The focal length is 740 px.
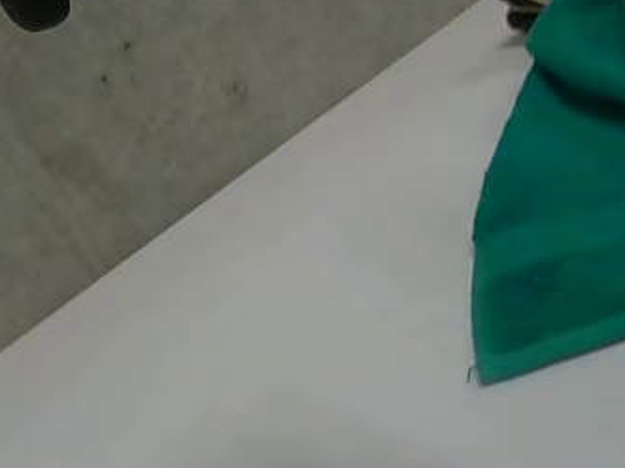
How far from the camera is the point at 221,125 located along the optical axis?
0.749 meters

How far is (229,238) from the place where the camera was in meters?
0.645

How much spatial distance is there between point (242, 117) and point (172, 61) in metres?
0.093

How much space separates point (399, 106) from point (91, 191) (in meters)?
0.298

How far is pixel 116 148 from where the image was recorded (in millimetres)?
690

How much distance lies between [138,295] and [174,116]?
0.190 metres

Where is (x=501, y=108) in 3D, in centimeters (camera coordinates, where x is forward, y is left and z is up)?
(58.9, -15.2, 10.1)

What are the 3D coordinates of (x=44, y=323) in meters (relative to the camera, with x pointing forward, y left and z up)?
(0.654, 0.233, -0.078)

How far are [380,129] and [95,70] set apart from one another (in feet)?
0.872

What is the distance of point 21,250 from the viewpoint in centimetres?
65.1

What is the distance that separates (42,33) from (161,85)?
0.117 meters

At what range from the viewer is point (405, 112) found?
0.687 meters

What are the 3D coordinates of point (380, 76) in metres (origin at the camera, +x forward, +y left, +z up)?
(0.835, -0.077, 0.180)

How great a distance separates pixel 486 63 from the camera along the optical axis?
694mm

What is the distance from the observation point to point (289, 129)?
31.23 inches

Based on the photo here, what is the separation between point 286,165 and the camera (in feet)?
2.378

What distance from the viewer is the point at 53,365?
22.98 inches

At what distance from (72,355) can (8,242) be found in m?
0.130
